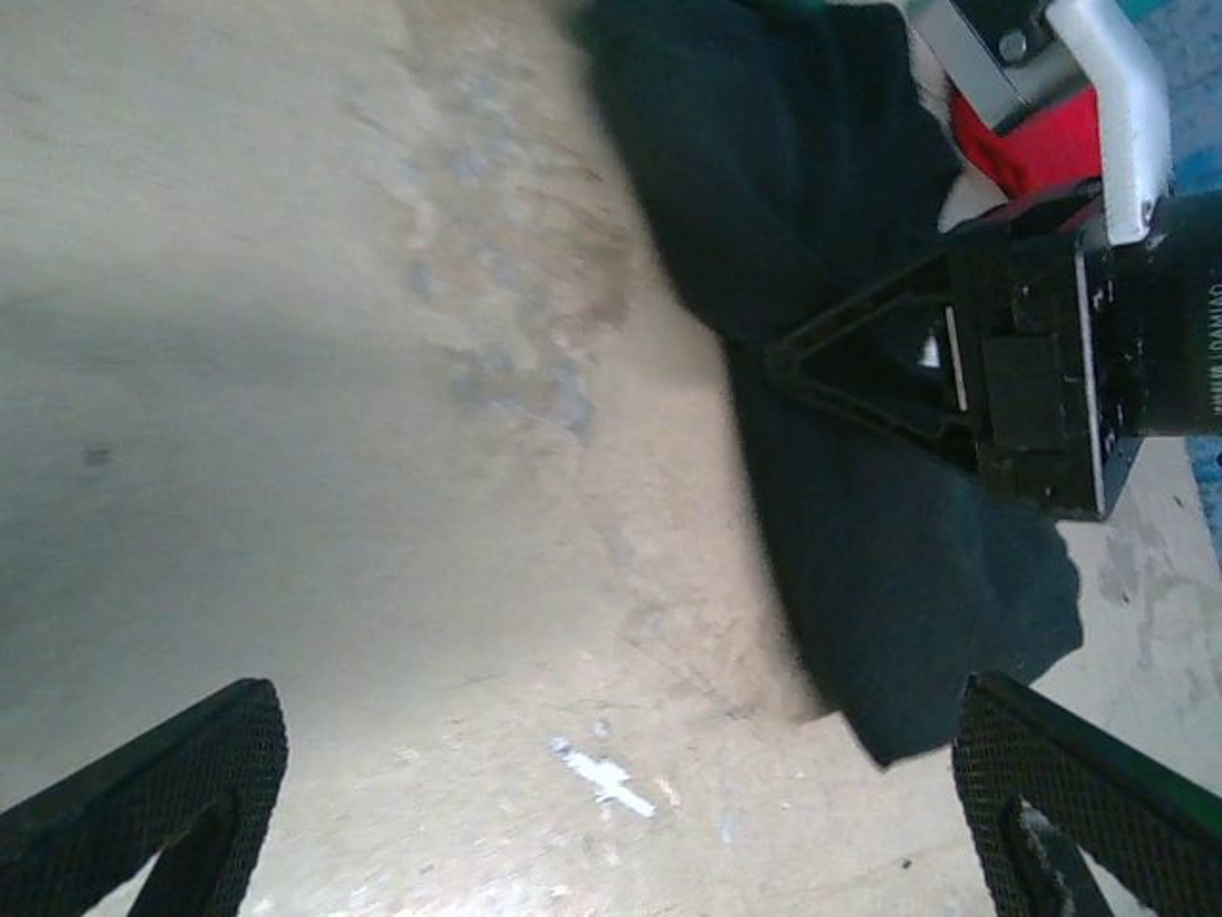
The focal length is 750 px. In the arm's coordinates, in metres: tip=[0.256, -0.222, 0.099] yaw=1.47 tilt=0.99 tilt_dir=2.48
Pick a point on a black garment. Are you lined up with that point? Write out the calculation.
Black garment: pixel (898, 612)
Where the gripper would land if it went straight down: (366, 712)
Error right in the image: about 0.154 m
Error up in the image: about 0.029 m
Image right, in the arm's axes = (cos(yaw), sin(yaw)) = (cos(1.47), sin(1.47)) = (0.101, 0.995)
Image up, in the arm's axes = (-sin(yaw), cos(yaw)) = (-0.995, 0.101)
Move = error right * image right + error up * image up = 0.154 * (0.101, 0.995) + 0.029 * (-0.995, 0.101) = (-0.013, 0.156) m
New position = tip + move = (0.256, -0.222) + (-0.013, 0.156) = (0.243, -0.066) m
Distance to move = sqrt((-0.013)^2 + 0.156^2) = 0.157 m
Lined up (within 0.02 m)? 0.157 >= 0.02, so no
